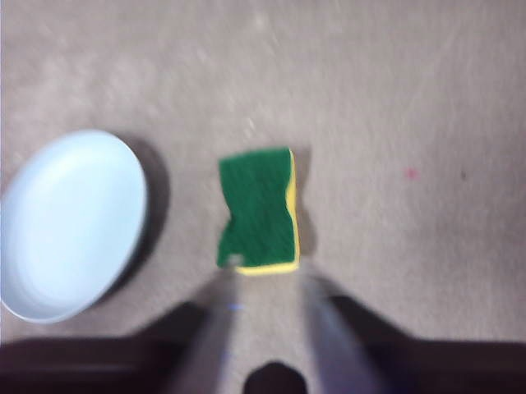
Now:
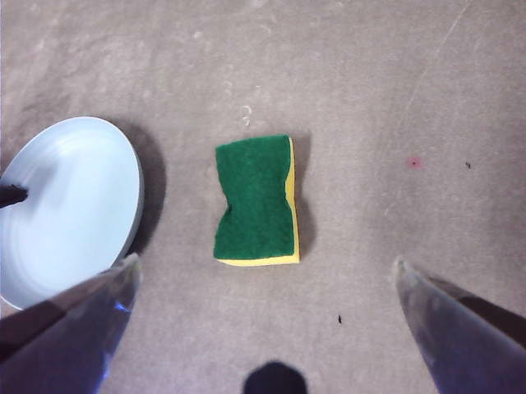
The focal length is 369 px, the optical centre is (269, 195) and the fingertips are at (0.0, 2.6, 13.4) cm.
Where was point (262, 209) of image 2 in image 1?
[264, 219]
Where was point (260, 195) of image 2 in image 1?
[262, 206]
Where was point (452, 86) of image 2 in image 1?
[446, 100]
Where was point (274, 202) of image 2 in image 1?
[276, 212]
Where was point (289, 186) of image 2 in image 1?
[290, 197]
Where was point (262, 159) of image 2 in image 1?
[264, 172]
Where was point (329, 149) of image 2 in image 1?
[329, 161]
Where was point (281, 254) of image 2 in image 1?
[282, 261]
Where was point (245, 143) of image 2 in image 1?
[247, 156]
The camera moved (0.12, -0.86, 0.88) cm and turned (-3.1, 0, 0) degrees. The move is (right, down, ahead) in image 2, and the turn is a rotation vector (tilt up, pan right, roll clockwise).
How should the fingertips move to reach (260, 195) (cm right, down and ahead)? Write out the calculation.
Same point in image 1: (262, 206)
Lens distortion: small
Without the rotation = (262, 206) rotated by (3.1, 0, 0) degrees = (262, 186)
Disparity in y = 186 - 195 = -9 px, too small to triangulate
Depth ≈ 30.0 cm
Right of the camera = (x - centre x) * depth / focal length = (260 - 269) * 30.0 / 369 = -0.7 cm
Down from the camera = (y - centre y) * depth / focal length = (195 - 195) * 30.0 / 369 = 0.0 cm
Offset = (right, down, depth) - fingertips = (-0.7, 0.0, 30.0) - (0.0, 2.6, 13.4) = (-0.7, -2.6, 16.6) cm
Is that point where the fingertips would close? no
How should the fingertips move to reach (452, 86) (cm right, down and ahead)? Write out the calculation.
Same point in image 1: (446, 100)
Lens distortion: small
Without the rotation = (446, 100) rotated by (3.1, 0, 0) degrees = (449, 78)
Disparity in y = 78 - 86 = -8 px, too small to triangulate
Depth ≈ 29.9 cm
Right of the camera = (x - centre x) * depth / focal length = (452 - 269) * 29.9 / 369 = 14.8 cm
Down from the camera = (y - centre y) * depth / focal length = (86 - 195) * 29.9 / 369 = -8.8 cm
Offset = (right, down, depth) - fingertips = (14.8, -8.8, 29.9) - (0.0, 2.6, 13.4) = (14.8, -11.4, 16.5) cm
Is that point where the fingertips would close? no
